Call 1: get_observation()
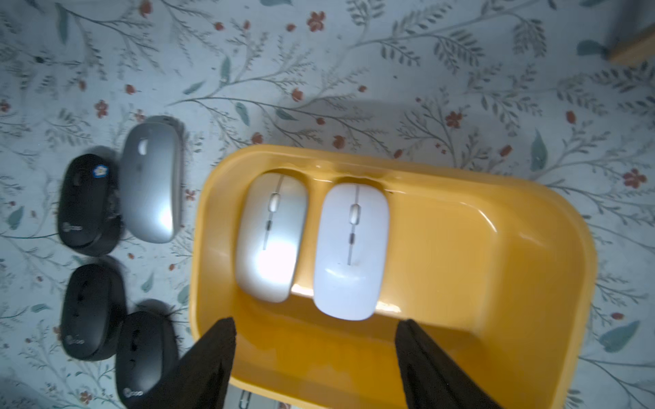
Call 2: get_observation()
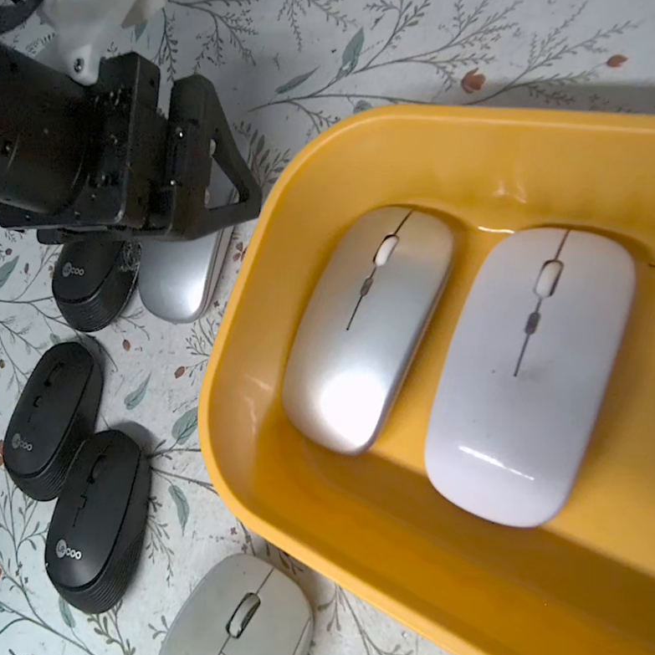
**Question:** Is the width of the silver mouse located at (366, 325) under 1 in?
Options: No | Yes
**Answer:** No

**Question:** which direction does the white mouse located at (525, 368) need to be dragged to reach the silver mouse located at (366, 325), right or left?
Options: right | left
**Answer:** left

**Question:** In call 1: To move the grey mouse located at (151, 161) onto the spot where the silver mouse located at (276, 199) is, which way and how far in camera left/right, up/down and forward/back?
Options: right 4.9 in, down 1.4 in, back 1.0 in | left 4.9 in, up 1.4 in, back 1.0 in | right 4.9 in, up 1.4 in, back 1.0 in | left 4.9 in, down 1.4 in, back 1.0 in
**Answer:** right 4.9 in, down 1.4 in, back 1.0 in

